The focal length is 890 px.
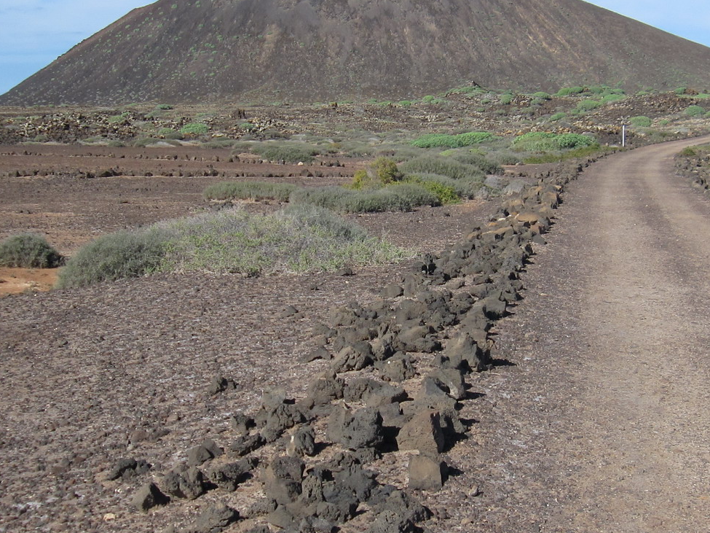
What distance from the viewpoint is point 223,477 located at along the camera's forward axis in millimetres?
5470

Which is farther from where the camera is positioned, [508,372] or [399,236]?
[399,236]

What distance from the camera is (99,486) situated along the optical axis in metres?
5.53

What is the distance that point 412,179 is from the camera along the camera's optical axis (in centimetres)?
2548

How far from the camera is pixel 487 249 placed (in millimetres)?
13759

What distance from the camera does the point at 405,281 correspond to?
11.6 metres

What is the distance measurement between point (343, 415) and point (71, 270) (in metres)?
7.63

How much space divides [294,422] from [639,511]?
2.48 meters

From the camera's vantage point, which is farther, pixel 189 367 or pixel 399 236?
pixel 399 236

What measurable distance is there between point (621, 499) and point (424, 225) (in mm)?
14248

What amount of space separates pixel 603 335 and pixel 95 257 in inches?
286

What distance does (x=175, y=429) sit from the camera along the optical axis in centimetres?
653

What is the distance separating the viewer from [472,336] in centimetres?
840

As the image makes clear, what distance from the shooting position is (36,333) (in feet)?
31.8

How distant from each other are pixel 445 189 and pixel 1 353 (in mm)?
16598

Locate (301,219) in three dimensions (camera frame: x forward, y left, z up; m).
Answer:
(15.75, 0.93, 0.82)

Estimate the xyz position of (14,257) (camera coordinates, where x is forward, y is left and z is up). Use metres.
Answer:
(15.03, 5.68, 0.15)

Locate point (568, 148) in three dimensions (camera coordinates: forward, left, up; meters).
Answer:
(50.46, -12.19, 6.73)

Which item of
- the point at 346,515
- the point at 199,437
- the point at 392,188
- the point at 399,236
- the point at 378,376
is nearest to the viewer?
the point at 346,515

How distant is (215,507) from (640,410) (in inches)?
137

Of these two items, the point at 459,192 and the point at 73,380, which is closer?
the point at 73,380

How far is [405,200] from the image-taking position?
22144 mm

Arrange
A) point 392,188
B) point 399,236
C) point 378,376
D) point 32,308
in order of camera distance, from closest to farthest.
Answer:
point 378,376 → point 32,308 → point 399,236 → point 392,188
